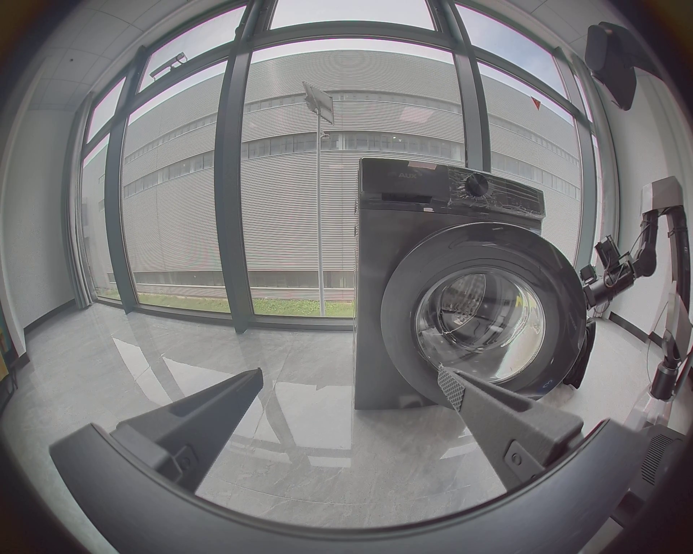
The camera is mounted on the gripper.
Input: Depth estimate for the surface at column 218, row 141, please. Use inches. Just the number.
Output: 30.5
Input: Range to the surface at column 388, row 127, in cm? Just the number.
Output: 88.3
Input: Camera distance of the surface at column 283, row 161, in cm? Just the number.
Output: 95.8
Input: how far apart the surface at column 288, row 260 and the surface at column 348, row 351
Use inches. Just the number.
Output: 25.5
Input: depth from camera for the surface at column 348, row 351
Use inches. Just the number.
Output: 39.0
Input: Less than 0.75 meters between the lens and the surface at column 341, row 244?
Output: No
